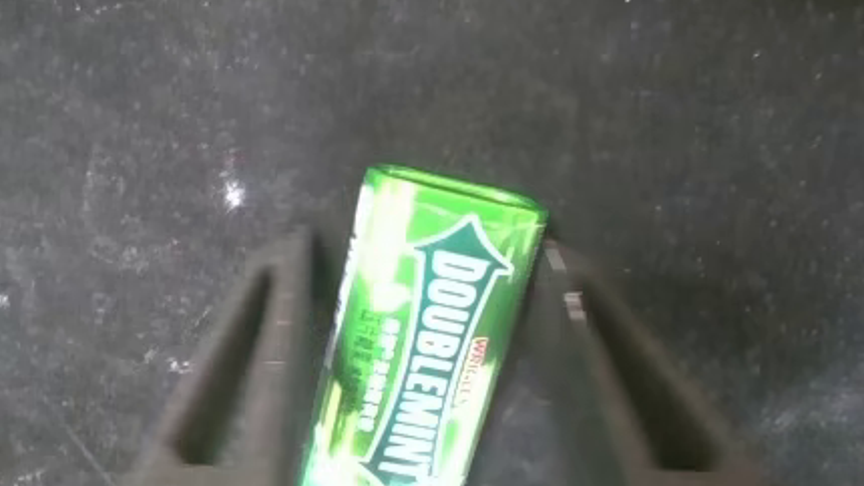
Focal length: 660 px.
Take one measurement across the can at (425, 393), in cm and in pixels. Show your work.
True size ≈ 3.1 cm
Endpoints: (321, 364), (485, 411)
Apparent size = √((485 - 321)² + (411 - 364)²) = 171 px
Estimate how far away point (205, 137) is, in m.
0.12
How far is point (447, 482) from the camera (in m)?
0.12
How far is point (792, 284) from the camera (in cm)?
12.4
